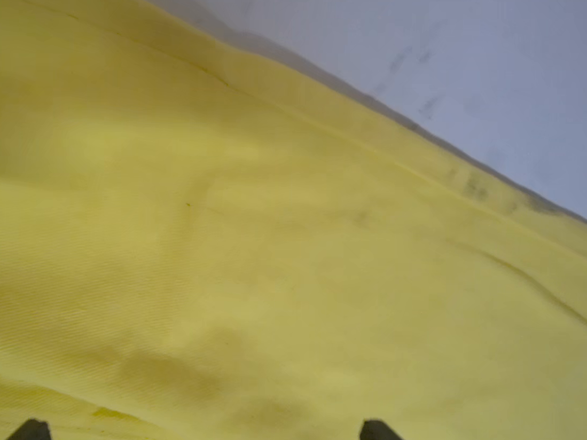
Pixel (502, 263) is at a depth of 22.4 cm.
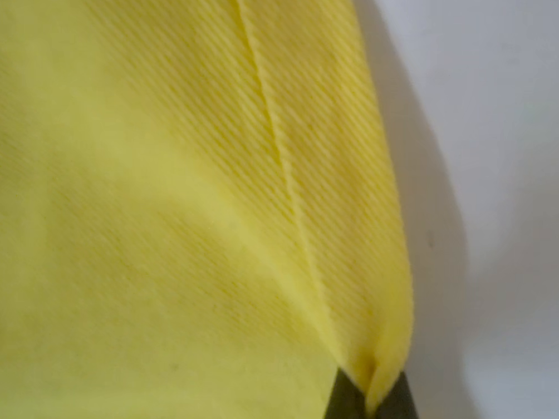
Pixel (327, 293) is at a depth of 7.6 cm.
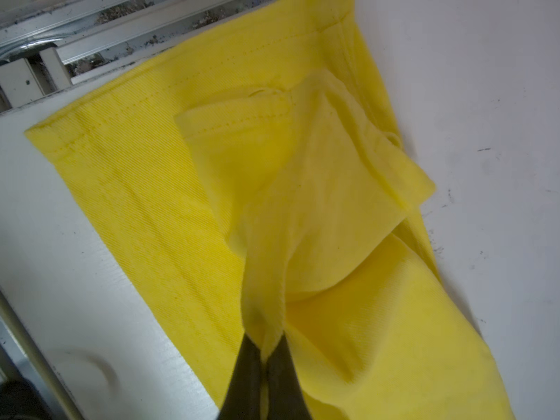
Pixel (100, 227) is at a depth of 14.3 cm.
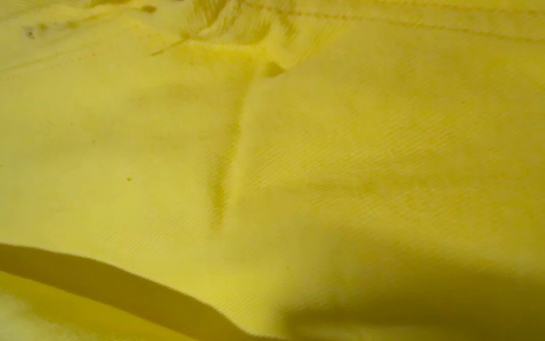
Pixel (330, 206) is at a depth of 9.6 cm.
